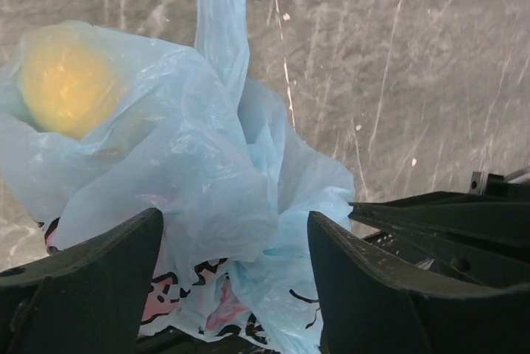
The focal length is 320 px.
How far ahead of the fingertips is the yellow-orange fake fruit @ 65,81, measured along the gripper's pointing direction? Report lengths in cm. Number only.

6.0

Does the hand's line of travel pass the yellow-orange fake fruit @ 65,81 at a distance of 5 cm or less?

No

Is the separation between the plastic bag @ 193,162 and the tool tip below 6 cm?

Yes

